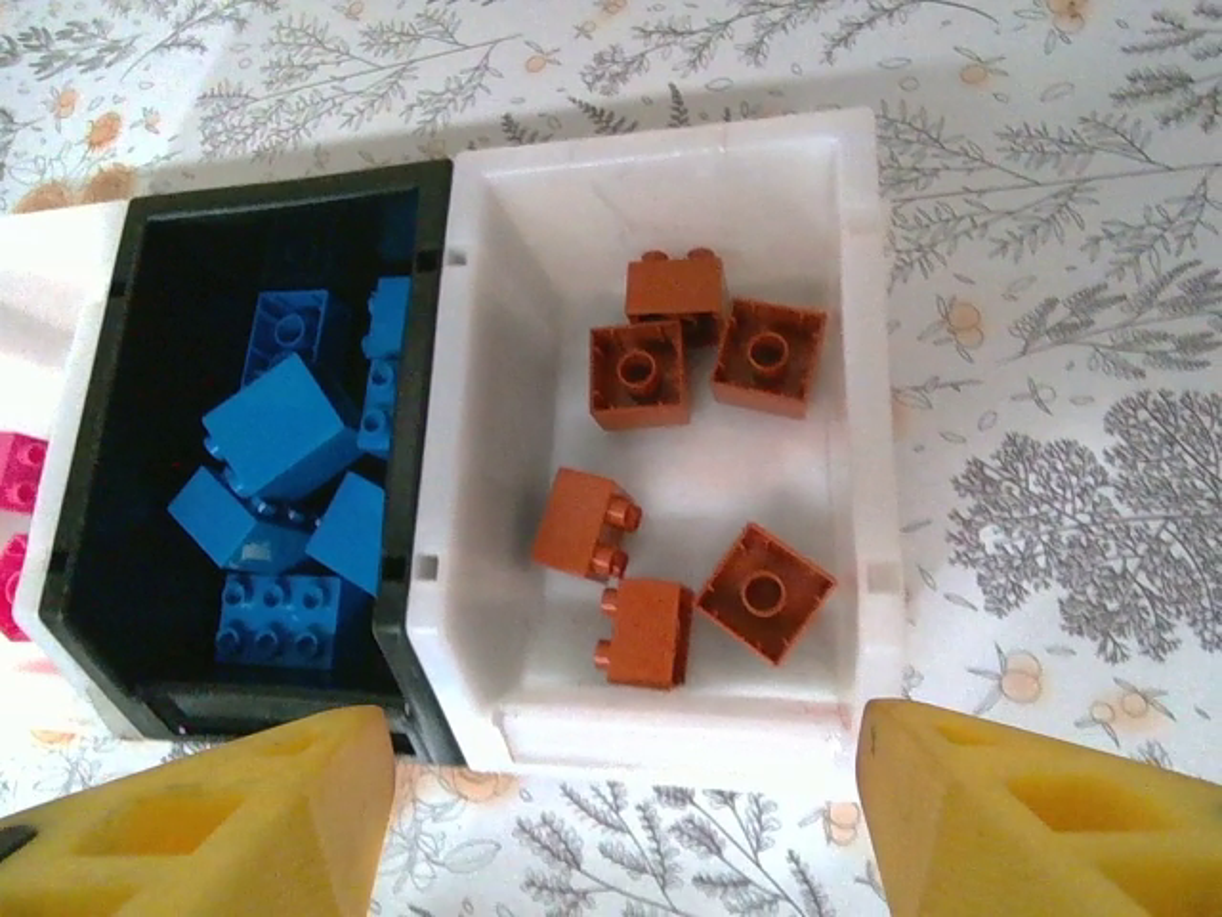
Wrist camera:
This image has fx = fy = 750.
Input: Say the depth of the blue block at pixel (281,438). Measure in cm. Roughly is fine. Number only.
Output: 24
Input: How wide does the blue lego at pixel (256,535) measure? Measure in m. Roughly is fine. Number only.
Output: 0.02
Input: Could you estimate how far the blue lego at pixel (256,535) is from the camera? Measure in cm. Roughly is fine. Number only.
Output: 25
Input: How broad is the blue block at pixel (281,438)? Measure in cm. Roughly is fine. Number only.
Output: 5
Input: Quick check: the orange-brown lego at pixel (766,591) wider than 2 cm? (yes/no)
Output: Yes.
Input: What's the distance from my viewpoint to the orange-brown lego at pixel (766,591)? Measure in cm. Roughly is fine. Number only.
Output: 23
